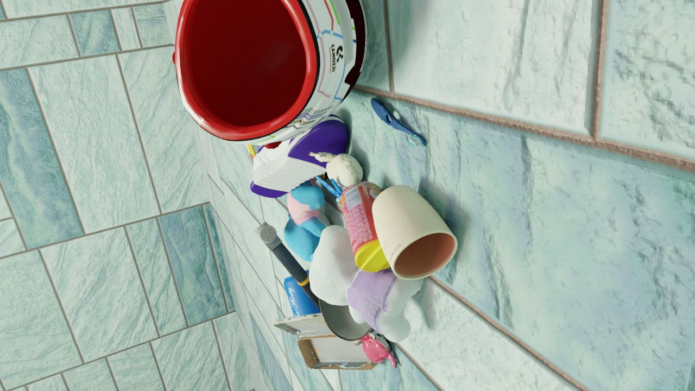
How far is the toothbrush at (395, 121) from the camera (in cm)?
65.7
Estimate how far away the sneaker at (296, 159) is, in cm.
89.6
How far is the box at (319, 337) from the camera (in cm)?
101.3
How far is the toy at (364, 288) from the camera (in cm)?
77.6
